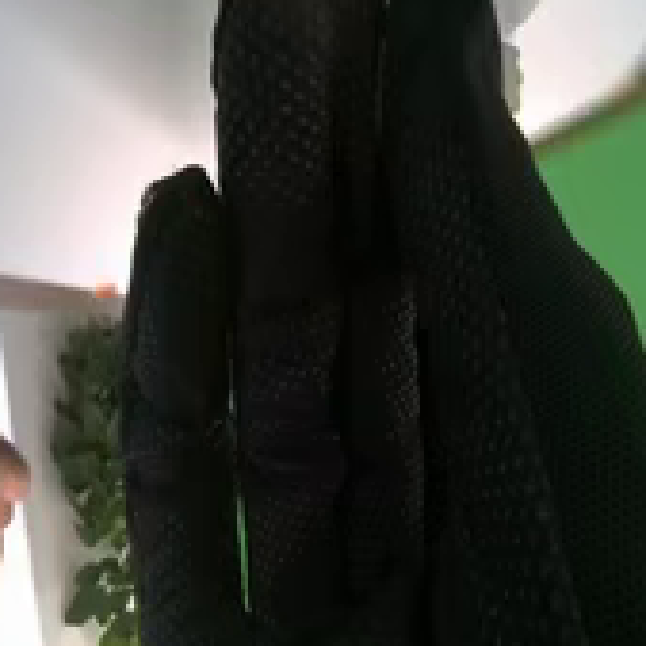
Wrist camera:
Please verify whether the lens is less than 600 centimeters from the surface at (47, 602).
Yes
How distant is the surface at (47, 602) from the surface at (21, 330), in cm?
91.2
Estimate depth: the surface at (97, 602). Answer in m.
2.725
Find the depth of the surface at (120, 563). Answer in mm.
2764
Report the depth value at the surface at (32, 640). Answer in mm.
2477
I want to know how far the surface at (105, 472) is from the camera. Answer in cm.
274.4
